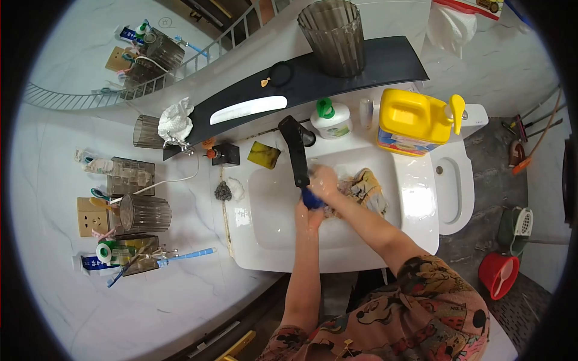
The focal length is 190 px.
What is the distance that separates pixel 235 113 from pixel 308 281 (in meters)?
0.407

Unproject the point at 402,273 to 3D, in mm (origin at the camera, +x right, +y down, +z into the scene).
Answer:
(169, 144, 226)

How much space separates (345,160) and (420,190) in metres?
0.259

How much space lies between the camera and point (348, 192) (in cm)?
58.1

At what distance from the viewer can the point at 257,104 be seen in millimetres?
289

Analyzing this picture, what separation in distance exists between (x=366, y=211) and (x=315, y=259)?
7.05 inches

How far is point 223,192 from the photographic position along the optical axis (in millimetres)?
627

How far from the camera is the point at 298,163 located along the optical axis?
431mm

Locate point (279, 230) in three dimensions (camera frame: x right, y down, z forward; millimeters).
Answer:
(-50, 171, 614)

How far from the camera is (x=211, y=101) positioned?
341 millimetres

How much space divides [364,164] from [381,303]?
17.14 inches

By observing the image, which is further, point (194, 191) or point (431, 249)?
point (194, 191)

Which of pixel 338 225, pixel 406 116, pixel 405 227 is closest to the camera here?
pixel 406 116

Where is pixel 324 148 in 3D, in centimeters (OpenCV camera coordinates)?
(9.1, -9.8, 54.7)

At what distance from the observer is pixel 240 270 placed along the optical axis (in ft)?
2.194

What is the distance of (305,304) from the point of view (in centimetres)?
36.3

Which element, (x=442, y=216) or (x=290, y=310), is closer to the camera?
(x=290, y=310)

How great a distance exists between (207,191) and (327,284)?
3.557 ft

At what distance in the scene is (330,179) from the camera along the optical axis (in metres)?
0.511

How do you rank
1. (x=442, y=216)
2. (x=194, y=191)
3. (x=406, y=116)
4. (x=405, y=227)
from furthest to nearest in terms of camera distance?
1. (x=442, y=216)
2. (x=194, y=191)
3. (x=405, y=227)
4. (x=406, y=116)

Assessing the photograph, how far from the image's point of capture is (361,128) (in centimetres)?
49.1

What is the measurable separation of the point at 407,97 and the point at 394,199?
12.75 inches

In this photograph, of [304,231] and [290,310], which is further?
[304,231]
